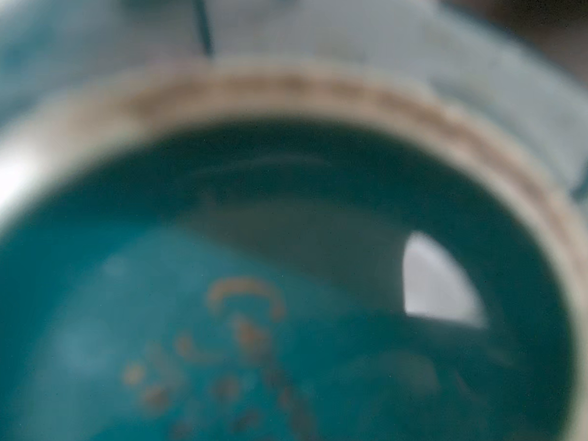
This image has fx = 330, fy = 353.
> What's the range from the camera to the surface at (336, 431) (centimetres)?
7.3cm
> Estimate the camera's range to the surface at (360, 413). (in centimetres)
6.9cm
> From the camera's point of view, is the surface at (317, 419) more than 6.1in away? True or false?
false
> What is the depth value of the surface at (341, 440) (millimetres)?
70mm
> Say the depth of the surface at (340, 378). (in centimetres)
6.9cm
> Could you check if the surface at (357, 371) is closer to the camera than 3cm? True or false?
false
